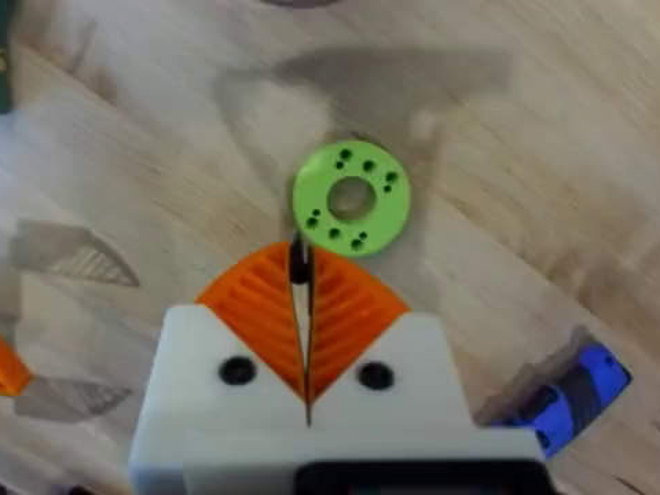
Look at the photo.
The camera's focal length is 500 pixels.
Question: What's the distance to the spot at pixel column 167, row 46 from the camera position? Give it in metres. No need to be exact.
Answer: 0.36 m

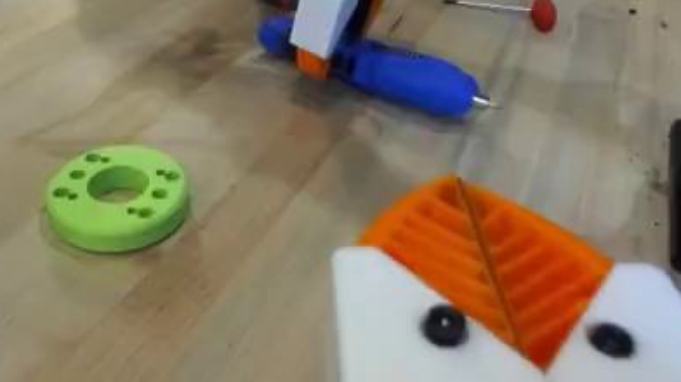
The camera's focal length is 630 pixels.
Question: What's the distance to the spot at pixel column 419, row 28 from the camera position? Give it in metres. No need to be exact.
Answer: 0.68 m

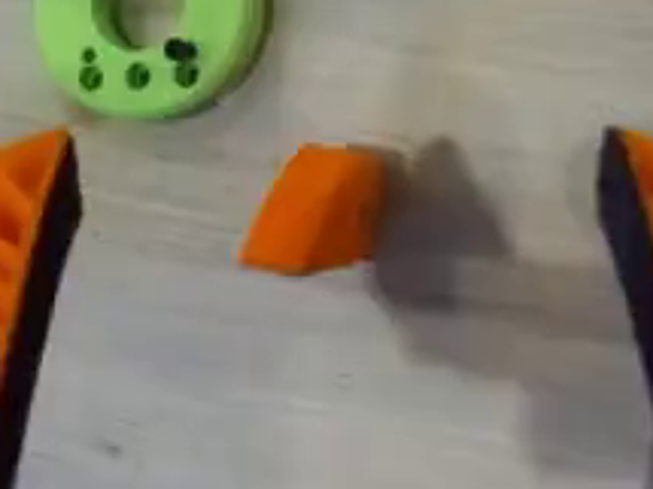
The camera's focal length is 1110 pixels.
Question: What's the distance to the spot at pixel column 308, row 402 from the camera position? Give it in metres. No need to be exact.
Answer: 0.42 m

